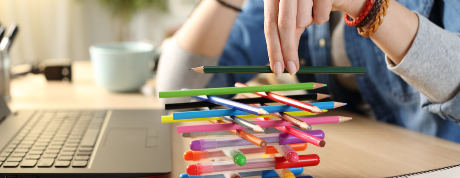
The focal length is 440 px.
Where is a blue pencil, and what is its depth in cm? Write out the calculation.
Location: (240, 112)
Opposite edges: (172, 116), (345, 104)
Size in the image = √((345 - 172)² + (116 - 104)²) = 173 px
Physical size ≈ 16.9 cm
Distance from the camera = focal length · physical size / size in the image = 440 · 16.9 / 173 = 43.0 cm
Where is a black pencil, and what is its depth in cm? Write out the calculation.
Location: (243, 100)
Opposite edges: (164, 107), (329, 96)
Size in the image = √((329 - 164)² + (107 - 96)²) = 165 px
Physical size ≈ 17.3 cm
Distance from the camera = focal length · physical size / size in the image = 440 · 17.3 / 165 = 46.1 cm
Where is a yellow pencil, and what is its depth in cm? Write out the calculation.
Location: (241, 116)
Opposite edges: (161, 120), (327, 111)
Size in the image = √((327 - 161)² + (120 - 111)²) = 166 px
Physical size ≈ 15.9 cm
Distance from the camera = focal length · physical size / size in the image = 440 · 15.9 / 166 = 42.1 cm
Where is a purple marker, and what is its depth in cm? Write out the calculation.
Location: (243, 142)
Opposite edges: (189, 145), (324, 135)
Size in the image = √((324 - 189)² + (145 - 135)²) = 135 px
Physical size ≈ 13.8 cm
Distance from the camera = focal length · physical size / size in the image = 440 · 13.8 / 135 = 45.0 cm
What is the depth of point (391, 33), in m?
0.533
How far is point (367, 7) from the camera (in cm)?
50.9
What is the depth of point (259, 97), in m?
0.478
